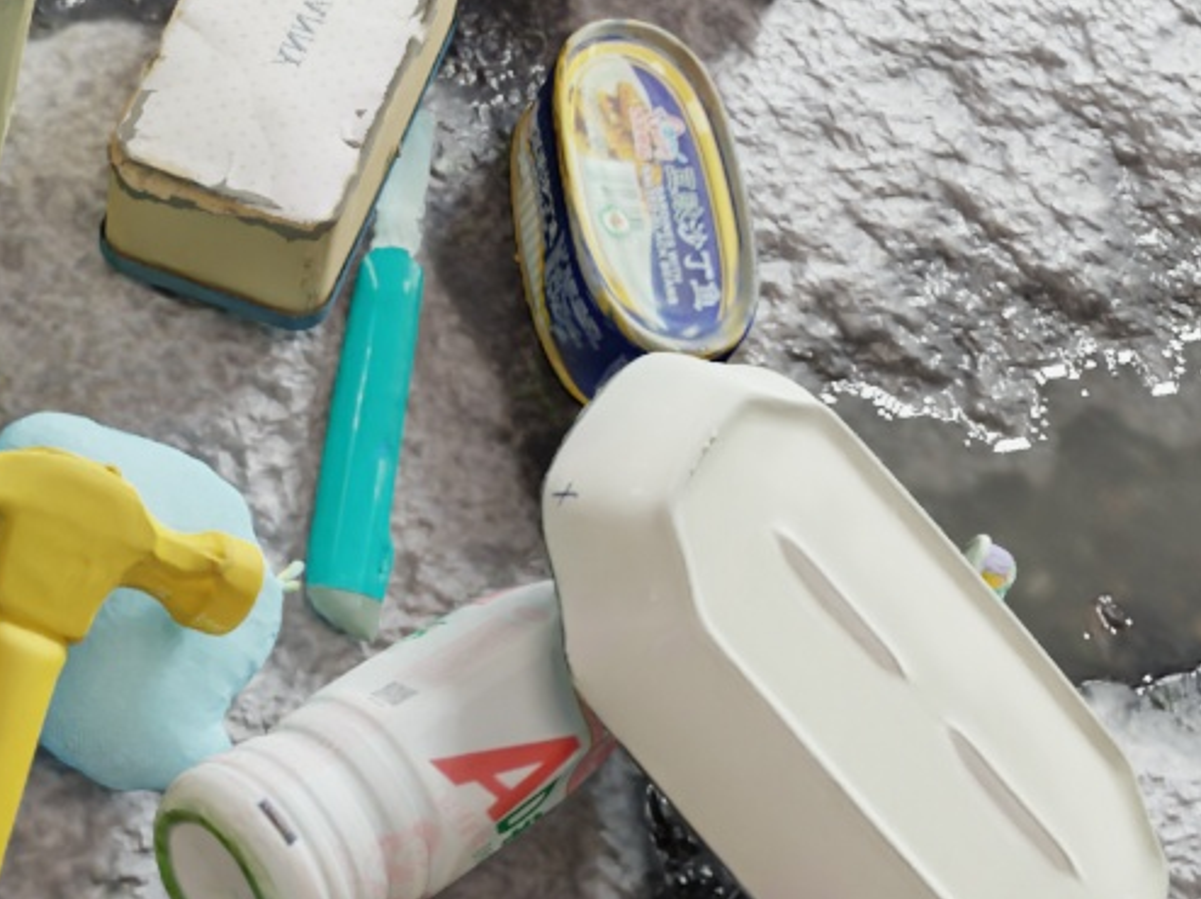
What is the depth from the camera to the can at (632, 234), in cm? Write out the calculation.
Opposite edges: (588, 23), (658, 352)
True size across the line of sight ≈ 12.1 cm
Size in pixels = √((658 − 588)² + (352 − 23)²) = 336 px
Focal length ≈ 2230 px
Depth = focal length × true size / size in pixels = 2230 × 12.1 / 336 = 80.3 cm
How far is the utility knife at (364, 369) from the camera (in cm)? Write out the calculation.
Opposite edges: (424, 102), (344, 634)
True size across the line of sight ≈ 18.4 cm
Size in pixels = √((424 − 344)² + (634 − 102)²) = 538 px
Depth = focal length × true size / size in pixels = 2230 × 18.4 / 538 = 76.3 cm
